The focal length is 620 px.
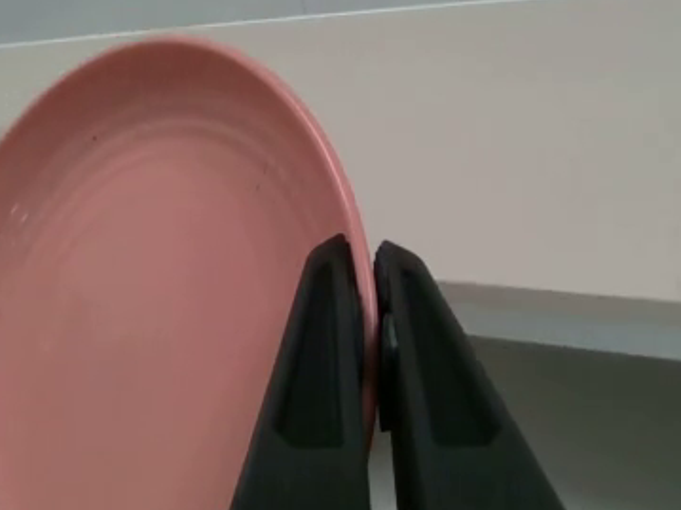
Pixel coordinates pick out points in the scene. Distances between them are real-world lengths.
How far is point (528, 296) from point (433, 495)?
29.1 centimetres

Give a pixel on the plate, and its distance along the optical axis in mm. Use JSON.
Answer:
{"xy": [116, 315], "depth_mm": 166}

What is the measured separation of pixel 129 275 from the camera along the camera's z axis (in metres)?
0.165

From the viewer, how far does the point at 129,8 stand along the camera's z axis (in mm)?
1041

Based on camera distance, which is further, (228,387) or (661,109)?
(661,109)

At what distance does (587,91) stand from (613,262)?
25.3cm

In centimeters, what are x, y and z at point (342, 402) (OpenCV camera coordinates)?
(0.0, 2.0, 8.3)

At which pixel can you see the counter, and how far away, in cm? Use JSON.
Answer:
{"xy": [609, 126], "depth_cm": 48.7}

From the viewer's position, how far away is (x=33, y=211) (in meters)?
0.178

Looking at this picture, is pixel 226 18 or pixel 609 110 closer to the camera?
pixel 609 110

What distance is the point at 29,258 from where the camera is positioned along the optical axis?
179 mm

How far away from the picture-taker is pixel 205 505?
0.140 m

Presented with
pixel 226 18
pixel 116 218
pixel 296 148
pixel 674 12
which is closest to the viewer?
pixel 296 148

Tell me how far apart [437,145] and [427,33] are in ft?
1.023

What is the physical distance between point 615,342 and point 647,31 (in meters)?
0.423

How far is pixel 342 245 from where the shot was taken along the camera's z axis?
11.3 centimetres

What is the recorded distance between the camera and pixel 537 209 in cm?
40.7

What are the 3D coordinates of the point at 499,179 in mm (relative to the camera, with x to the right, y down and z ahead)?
(113, -54, 447)

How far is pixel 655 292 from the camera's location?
32.5cm
